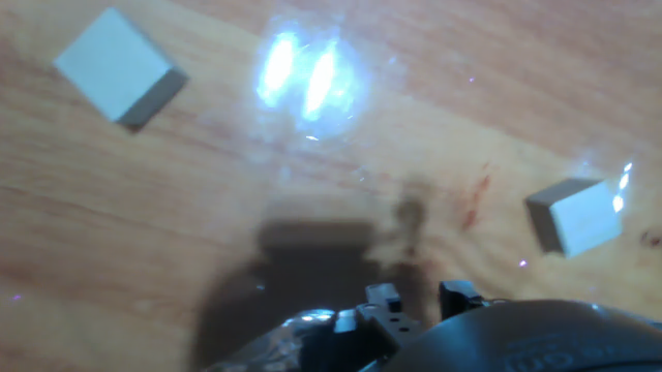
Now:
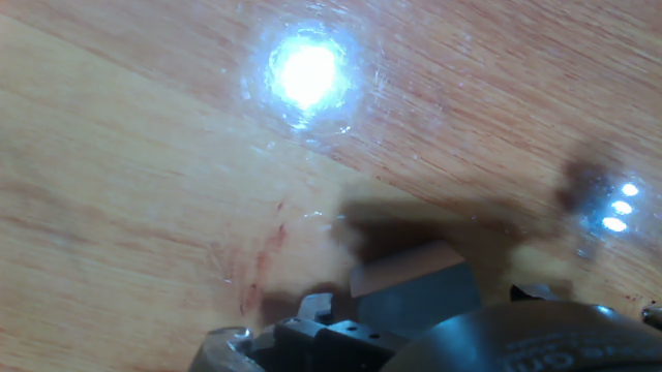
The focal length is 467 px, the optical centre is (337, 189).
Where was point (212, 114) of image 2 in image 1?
[448, 117]
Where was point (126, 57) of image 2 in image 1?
[402, 89]
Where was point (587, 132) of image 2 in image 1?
[644, 115]
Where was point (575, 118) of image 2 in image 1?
[638, 107]
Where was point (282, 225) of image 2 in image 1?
[487, 177]
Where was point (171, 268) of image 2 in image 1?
[427, 204]
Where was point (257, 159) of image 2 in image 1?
[472, 141]
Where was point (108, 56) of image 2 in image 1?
[392, 89]
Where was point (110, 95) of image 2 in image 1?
[393, 111]
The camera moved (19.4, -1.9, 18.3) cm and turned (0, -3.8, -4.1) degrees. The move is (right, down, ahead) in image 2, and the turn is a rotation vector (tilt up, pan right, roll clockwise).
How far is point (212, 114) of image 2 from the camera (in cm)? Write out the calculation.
In image 1: (448, 117)
Lens distortion: small
Without the rotation = (448, 117) rotated by (0, 3.8, 4.1) degrees = (486, 125)
Shift in x = 486 − 212 = 274 px
Pixels from centre = 486 − 337 = 149 px
Depth = (focal length × move right − pixels from centre × move ahead) ÷ shift = (467 × 19.4 − 149 × 18.3) ÷ 274 = (9059.8 − 2726.7) ÷ 274 = 6333.1 ÷ 274 = 23.1 cm
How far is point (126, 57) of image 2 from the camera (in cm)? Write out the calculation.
In image 1: (402, 89)
Lens distortion: small
Without the rotation = (402, 89) rotated by (0, 3.8, 4.1) degrees = (441, 94)
Shift in x = 441 − 126 = 315 px
Pixels from centre = 441 − 337 = 104 px
Depth = (focal length × move right − pixels from centre × move ahead) ÷ shift = (467 × 19.4 − 104 × 18.3) ÷ 315 = (9059.8 − 1903.2) ÷ 315 = 7156.6 ÷ 315 = 22.7 cm
